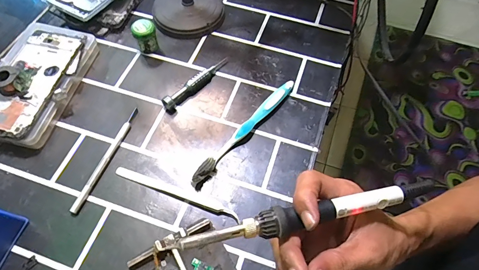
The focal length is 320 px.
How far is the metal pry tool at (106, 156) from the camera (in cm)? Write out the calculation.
Opposite edges: (137, 108), (72, 214)
True span parallel to the image plane ~ 14.4 cm
Span in pixels = sqrt((137 - 72)**2 + (214 - 108)**2) = 124 px
Distance from the camera = focal length * true span / span in pixels = 320 * 14.4 / 124 = 37.2 cm
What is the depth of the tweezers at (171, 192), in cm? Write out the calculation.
Opposite edges: (117, 168), (237, 215)
True span parallel to the image plane ~ 14.1 cm
Span in pixels = sqrt((237 - 117)**2 + (215 - 168)**2) = 129 px
Distance from the camera = focal length * true span / span in pixels = 320 * 14.1 / 129 = 35.0 cm
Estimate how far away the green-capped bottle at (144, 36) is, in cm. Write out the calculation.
Opposite edges: (141, 18), (147, 53)
True span parallel to the image plane ~ 4.9 cm
Span in pixels = sqrt((147 - 141)**2 + (53 - 18)**2) = 36 px
Distance from the camera = focal length * true span / span in pixels = 320 * 4.9 / 36 = 43.6 cm
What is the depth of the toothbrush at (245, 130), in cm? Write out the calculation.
Opposite edges: (291, 80), (191, 185)
True span parallel to the image plane ~ 17.4 cm
Span in pixels = sqrt((291 - 191)**2 + (185 - 80)**2) = 145 px
Distance from the camera = focal length * true span / span in pixels = 320 * 17.4 / 145 = 38.4 cm
